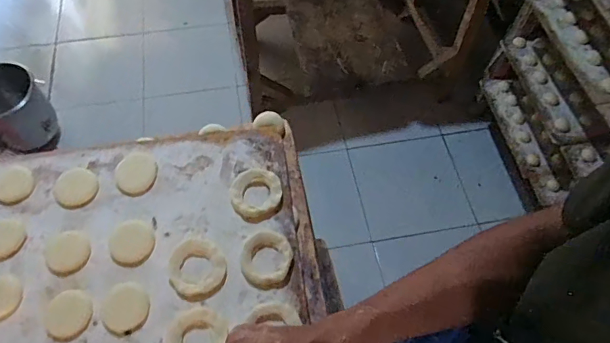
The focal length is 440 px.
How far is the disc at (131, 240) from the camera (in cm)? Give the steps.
Opposite edges: (108, 243), (155, 243)
True size ≈ 5.9 cm
Size in pixels = 155 − 108 = 47 px
Distance from the camera = focal length × true size / size in pixels = 440 × 5.9 / 47 = 55.2 cm
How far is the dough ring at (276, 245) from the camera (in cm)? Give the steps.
Opposite edges: (266, 230), (266, 289)
True size ≈ 7.3 cm
Size in pixels = 289 − 230 = 59 px
Distance from the camera = focal length × true size / size in pixels = 440 × 7.3 / 59 = 54.4 cm
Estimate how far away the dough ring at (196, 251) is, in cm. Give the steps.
Opposite edges: (196, 237), (196, 301)
True size ≈ 7.8 cm
Size in pixels = 301 − 237 = 64 px
Distance from the camera = focal length × true size / size in pixels = 440 × 7.8 / 64 = 53.6 cm
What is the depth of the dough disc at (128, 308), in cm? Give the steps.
Opposite edges: (125, 282), (125, 335)
True size ≈ 6.2 cm
Size in pixels = 335 − 282 = 53 px
Distance from the camera = focal length × true size / size in pixels = 440 × 6.2 / 53 = 51.5 cm
